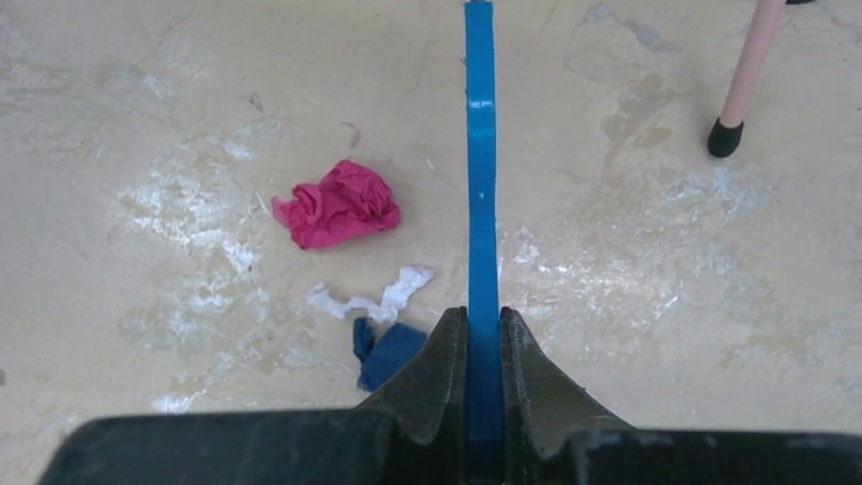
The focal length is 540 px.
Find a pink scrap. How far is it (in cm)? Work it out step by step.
Pixel: (339, 210)
Endpoints: (291, 235), (386, 184)
Apparent size = √((386 - 291)² + (235 - 184)²) = 108 px
Real size ≈ 6.7 cm
Depth = focal length · real size / apparent size = 540 · 6.7 / 108 = 33.5 cm
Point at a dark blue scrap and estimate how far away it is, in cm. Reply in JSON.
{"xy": [382, 356], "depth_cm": 33.0}
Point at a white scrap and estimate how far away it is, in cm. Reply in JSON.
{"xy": [416, 275], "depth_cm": 35.2}
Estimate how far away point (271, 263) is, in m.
0.35
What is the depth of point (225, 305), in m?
0.35
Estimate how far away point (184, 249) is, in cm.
35.0
